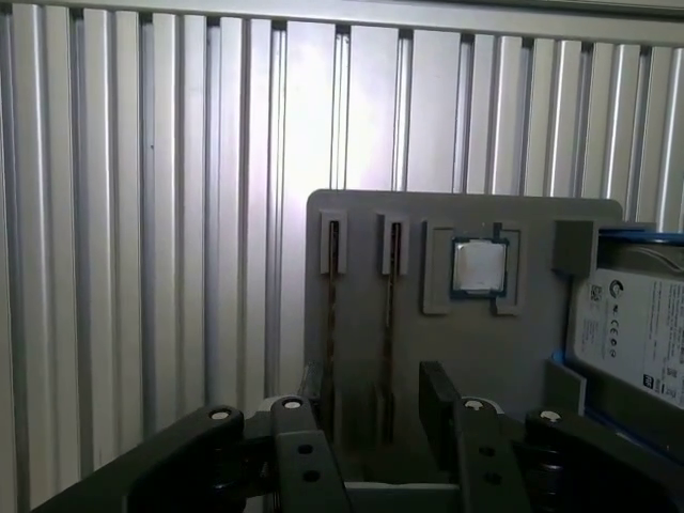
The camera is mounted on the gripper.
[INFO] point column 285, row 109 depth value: 260 millimeters
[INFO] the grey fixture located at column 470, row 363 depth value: 274 millimeters
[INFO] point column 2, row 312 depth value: 261 millimeters
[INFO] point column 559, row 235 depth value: 264 millimeters
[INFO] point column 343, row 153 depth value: 264 millimeters
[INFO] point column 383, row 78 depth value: 261 millimeters
